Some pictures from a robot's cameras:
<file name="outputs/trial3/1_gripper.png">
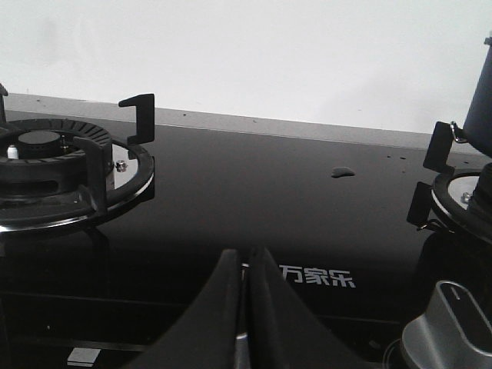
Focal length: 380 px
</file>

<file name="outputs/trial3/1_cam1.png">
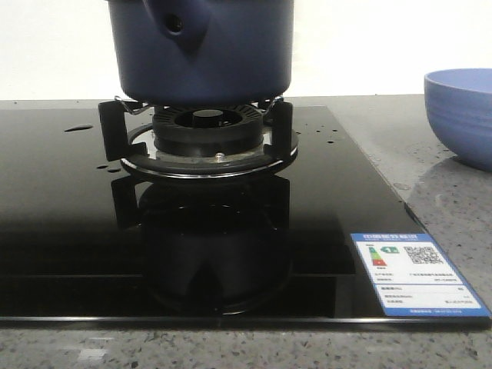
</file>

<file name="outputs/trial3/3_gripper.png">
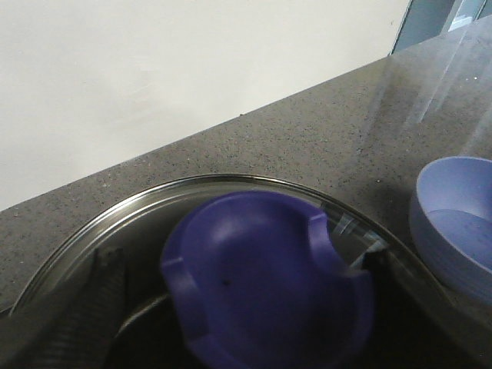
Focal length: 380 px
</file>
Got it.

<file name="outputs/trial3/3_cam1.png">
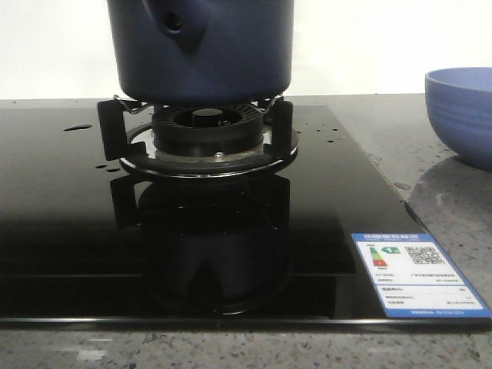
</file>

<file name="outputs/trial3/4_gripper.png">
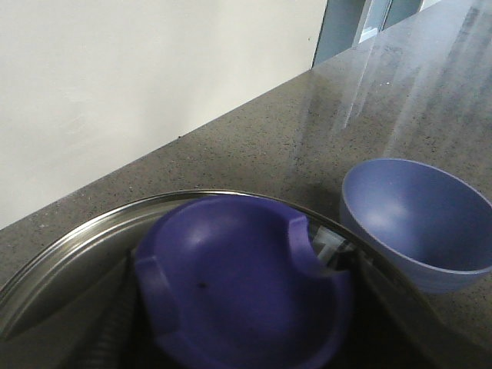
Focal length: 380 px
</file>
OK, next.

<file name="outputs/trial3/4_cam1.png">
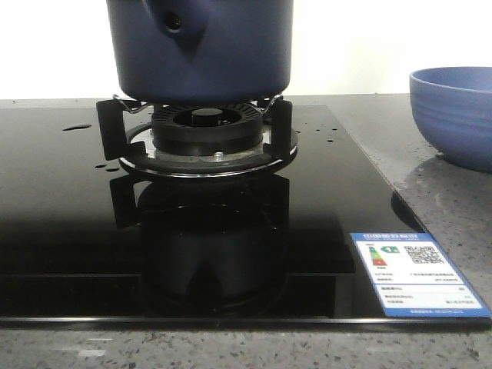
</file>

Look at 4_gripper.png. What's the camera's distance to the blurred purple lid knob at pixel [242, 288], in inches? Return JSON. {"value_in": 4.3}
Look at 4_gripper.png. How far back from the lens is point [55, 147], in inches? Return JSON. {"value_in": 14.1}
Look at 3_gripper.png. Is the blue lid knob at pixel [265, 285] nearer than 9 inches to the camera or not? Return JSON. {"value": true}
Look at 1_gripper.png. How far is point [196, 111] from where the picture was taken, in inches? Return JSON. {"value_in": 22.0}
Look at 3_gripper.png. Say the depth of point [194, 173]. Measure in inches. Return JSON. {"value_in": 16.3}
